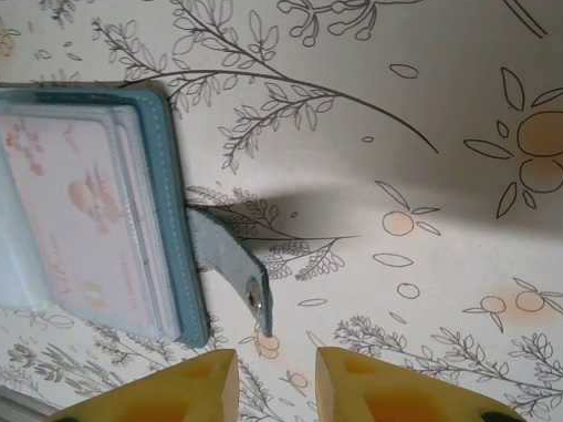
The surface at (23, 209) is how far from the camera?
approximately 17.2 cm
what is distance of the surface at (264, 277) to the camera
approximately 12.6 cm
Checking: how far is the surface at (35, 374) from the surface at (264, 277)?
approximately 21.9 cm
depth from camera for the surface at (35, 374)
approximately 26.5 cm
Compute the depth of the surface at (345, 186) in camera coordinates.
approximately 12.4 cm
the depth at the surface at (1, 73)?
approximately 16.0 cm
